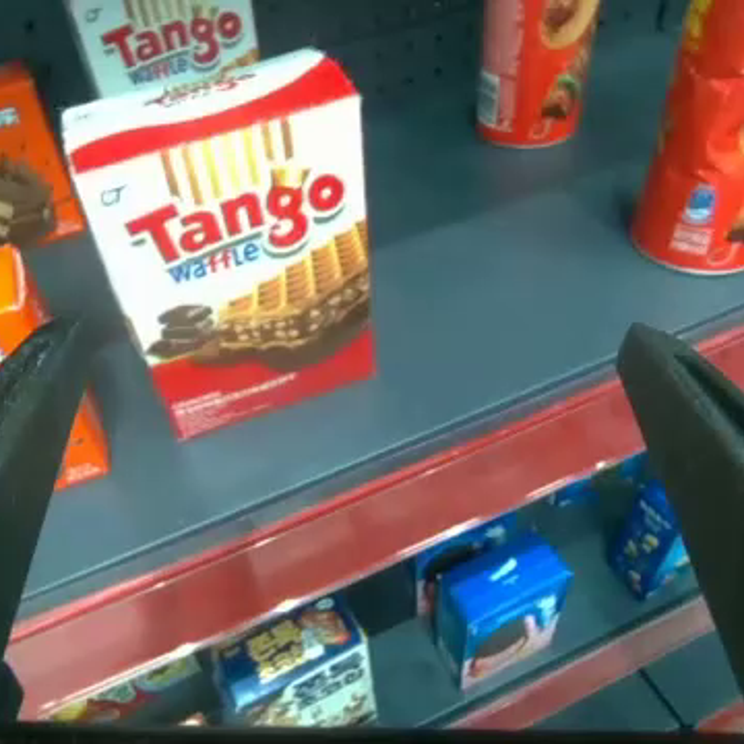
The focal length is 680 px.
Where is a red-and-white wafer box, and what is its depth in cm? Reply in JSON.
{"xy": [240, 238], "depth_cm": 24.6}
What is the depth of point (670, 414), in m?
0.11
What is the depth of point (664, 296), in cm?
34.4
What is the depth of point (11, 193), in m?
0.42
